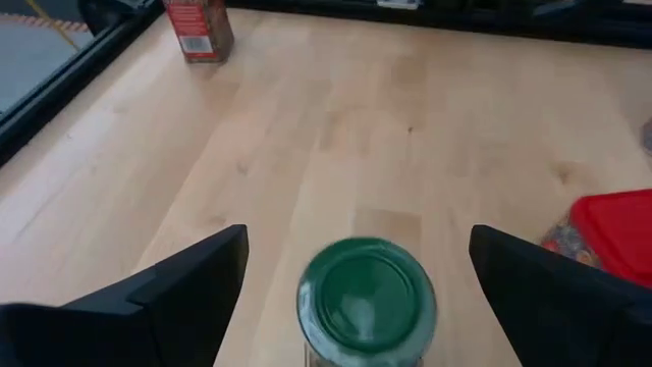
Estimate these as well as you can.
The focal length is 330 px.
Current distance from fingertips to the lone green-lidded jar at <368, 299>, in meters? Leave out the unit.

0.017

